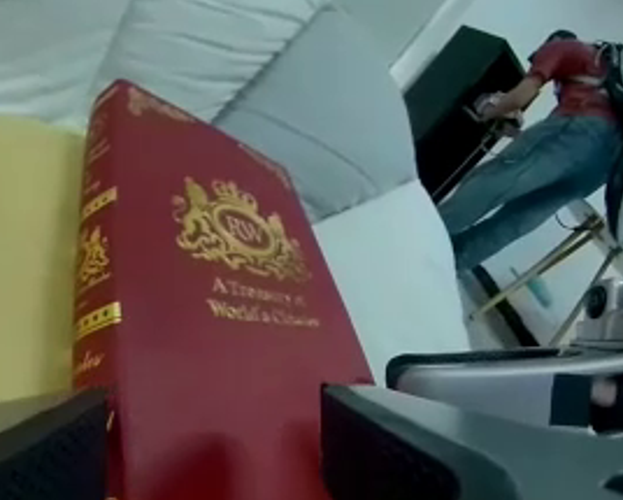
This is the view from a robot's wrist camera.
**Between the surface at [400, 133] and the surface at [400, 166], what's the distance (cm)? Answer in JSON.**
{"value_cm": 4.3}

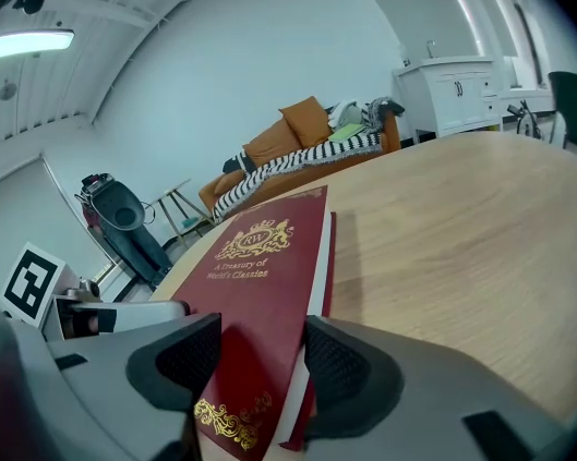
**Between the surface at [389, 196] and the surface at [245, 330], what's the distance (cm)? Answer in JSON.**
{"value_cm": 25.2}

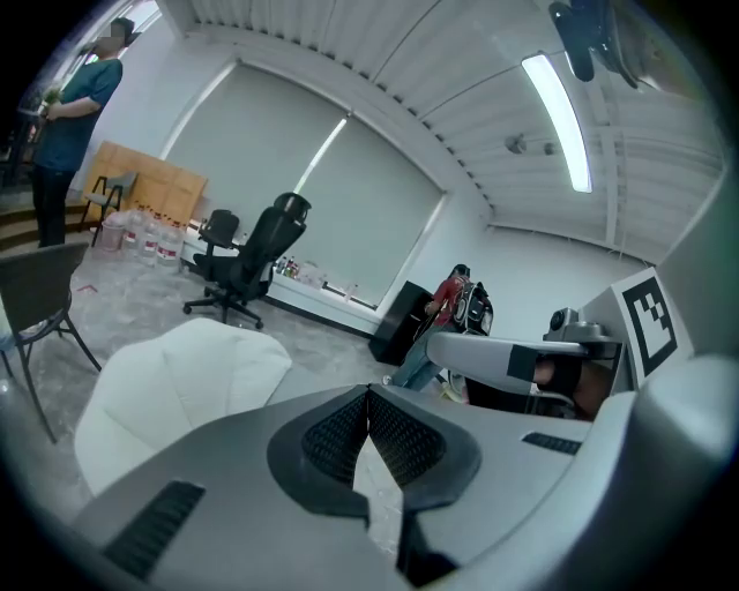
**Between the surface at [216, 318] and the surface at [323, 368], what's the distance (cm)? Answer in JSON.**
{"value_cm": 102.9}

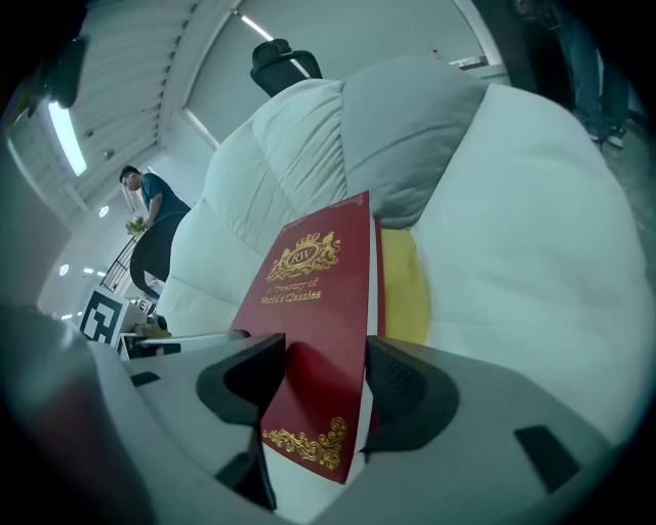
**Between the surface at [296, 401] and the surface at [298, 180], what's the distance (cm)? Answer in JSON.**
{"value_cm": 33.4}

